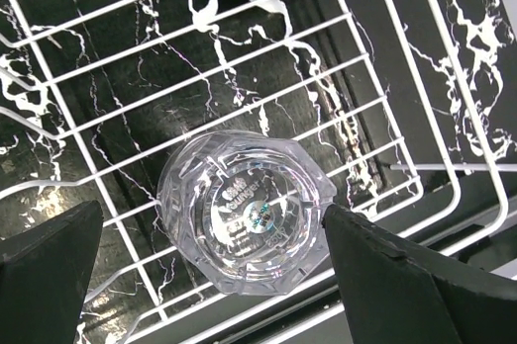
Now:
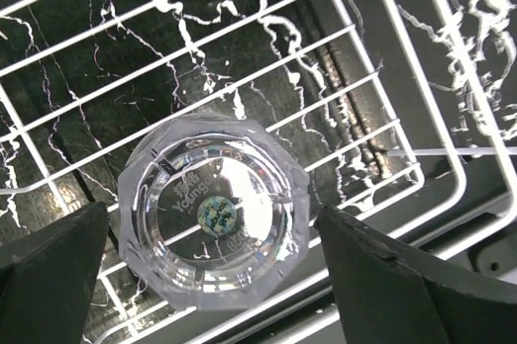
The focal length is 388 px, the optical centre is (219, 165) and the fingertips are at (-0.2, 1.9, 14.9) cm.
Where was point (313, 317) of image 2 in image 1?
[320, 311]
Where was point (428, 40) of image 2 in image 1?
[430, 69]
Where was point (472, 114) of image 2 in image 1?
[466, 135]
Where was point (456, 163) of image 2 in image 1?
[452, 177]
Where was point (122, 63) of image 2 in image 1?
[162, 75]
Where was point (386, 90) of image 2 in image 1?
[393, 111]
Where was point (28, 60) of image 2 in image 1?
[83, 69]
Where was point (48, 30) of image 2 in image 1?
[98, 42]
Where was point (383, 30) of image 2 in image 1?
[391, 58]
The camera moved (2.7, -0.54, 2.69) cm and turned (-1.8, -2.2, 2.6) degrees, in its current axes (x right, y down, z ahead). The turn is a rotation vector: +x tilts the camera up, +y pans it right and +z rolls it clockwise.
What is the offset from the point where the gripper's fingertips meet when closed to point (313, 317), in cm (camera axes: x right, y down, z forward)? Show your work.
Match in image 1: (320, 311)
Lens distortion: small
With the camera's turn undone = (320, 311) rotated by (1.8, 2.2, -2.6) degrees = (341, 294)
Shift in x = 341 − 313 = 28 px
Pixels from centre = 341 − 219 = 122 px
Depth = (focal length × move right − pixels from centre × move ahead) ÷ shift = (388 × 2.7 − 122 × 2.69) ÷ 28 = (1047.6 − 328.18) ÷ 28 = 719.42 ÷ 28 = 25.7 cm
Right of the camera = (x − centre x) × depth ÷ focal length = (313 − 219) × 25.7 ÷ 388 = 6.2 cm
Down from the camera = (y − centre y) × depth ÷ focal length = (317 − 165) × 25.7 ÷ 388 = 10.1 cm
From the fingertips = (right, down, depth) − fingertips = (6.2, 10.1, 25.7) − (-0.2, 1.9, 14.9) = (6.4, 8.2, 10.8) cm
Between the fingers? no
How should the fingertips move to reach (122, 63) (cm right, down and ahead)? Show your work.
Match in image 1: (162, 75)
Lens distortion: small
With the camera's turn undone = (162, 75) rotated by (1.8, 2.2, -2.6) degrees = (172, 65)
Shift in x = 172 − 122 = 50 px
Pixels from centre = 172 − 219 = -47 px
Depth = (focal length × move right − pixels from centre × move ahead) ÷ shift = (388 × 2.7 − (-47) × 2.69) ÷ 50 = (1047.6 − (-126.43)) ÷ 50 = 1174.03 ÷ 50 = 23.5 cm
Right of the camera = (x − centre x) × depth ÷ focal length = (122 − 219) × 23.5 ÷ 388 = -5.9 cm
Down from the camera = (y − centre y) × depth ÷ focal length = (63 − 165) × 23.5 ÷ 388 = -6.2 cm
From the fingertips = (right, down, depth) − fingertips = (-5.9, -6.2, 23.5) − (-0.2, 1.9, 14.9) = (-5.7, -8.1, 8.6) cm
Between the fingers? no
